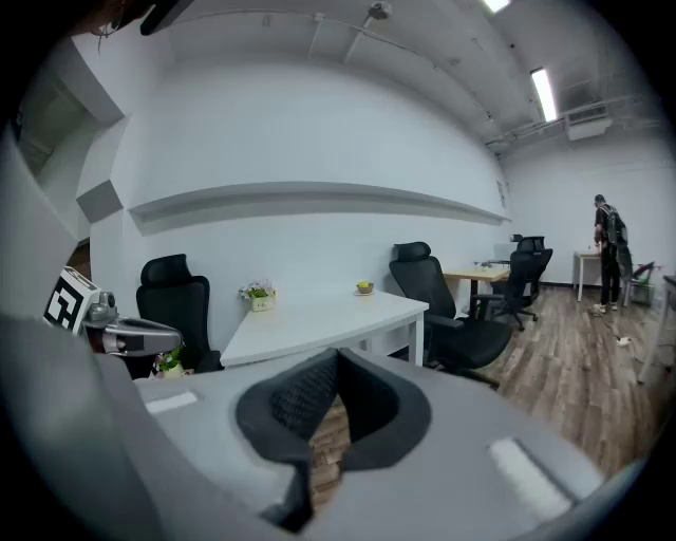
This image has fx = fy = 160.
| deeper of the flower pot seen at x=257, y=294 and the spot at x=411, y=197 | spot at x=411, y=197 |
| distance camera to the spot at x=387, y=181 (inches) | 43.2 |
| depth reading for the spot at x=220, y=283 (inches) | 34.0 |
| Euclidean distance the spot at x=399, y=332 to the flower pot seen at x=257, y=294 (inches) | 46.6 |
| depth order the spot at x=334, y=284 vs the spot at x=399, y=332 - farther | spot at x=399, y=332 |
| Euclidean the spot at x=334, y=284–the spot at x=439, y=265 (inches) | 36.8 |
